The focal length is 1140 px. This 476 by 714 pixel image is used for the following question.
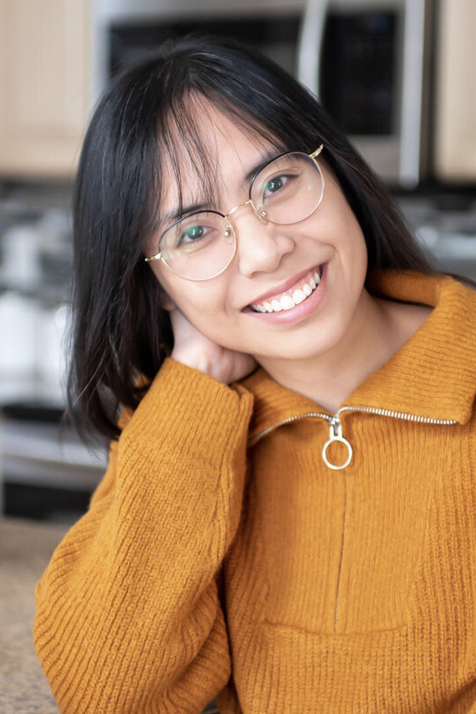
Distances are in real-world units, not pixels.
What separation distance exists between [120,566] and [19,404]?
217 cm

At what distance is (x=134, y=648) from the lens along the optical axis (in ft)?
3.28

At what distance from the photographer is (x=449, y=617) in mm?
992

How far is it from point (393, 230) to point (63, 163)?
2193 mm

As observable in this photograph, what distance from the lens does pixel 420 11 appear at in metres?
2.55

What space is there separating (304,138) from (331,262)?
12 cm

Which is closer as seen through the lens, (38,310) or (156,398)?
(156,398)

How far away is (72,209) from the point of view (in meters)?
1.20

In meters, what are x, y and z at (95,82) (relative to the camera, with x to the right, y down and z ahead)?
(-0.39, -0.75, 3.16)

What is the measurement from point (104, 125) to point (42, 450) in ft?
6.58

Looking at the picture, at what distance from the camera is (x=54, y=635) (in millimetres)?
1021

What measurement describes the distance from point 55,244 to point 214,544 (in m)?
2.87

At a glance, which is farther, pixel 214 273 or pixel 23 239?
pixel 23 239

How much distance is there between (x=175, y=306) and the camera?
122 centimetres

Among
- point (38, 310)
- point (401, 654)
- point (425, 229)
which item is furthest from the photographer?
point (38, 310)

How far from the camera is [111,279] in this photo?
1142mm

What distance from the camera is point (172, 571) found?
1026 millimetres

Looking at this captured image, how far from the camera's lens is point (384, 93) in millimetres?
2632

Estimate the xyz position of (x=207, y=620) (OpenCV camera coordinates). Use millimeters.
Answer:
(-28, 245, 1057)

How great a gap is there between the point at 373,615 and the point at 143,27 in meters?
2.24

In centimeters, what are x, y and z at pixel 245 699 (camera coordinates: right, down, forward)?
(1, 32, 105)

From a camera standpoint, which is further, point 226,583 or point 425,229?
point 425,229

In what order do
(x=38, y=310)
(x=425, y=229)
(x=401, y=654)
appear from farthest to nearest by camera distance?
(x=38, y=310), (x=425, y=229), (x=401, y=654)
